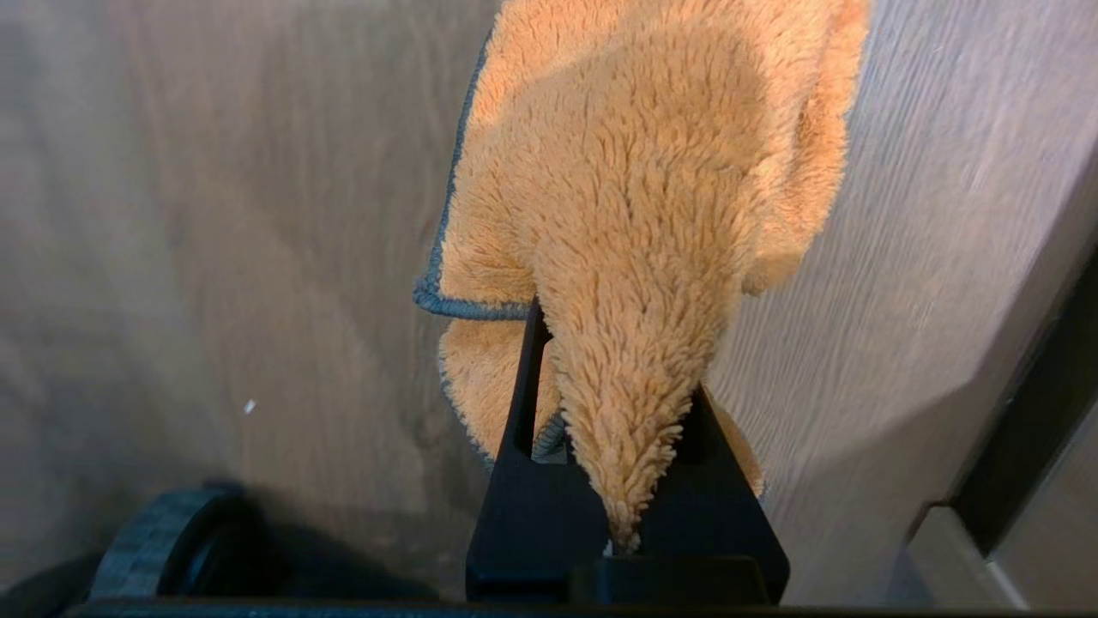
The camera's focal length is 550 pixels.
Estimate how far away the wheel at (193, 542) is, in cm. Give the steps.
Physical size ≈ 13.4 cm
Opposite edges: (112, 544), (268, 541)
Apparent size = √((268 - 112)² + (544 - 541)²) = 156 px
Depth = focal length × physical size / apparent size = 550 × 13.4 / 156 = 47.2 cm
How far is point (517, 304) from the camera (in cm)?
14.5
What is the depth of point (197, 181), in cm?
38.6
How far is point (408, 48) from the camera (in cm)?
34.2
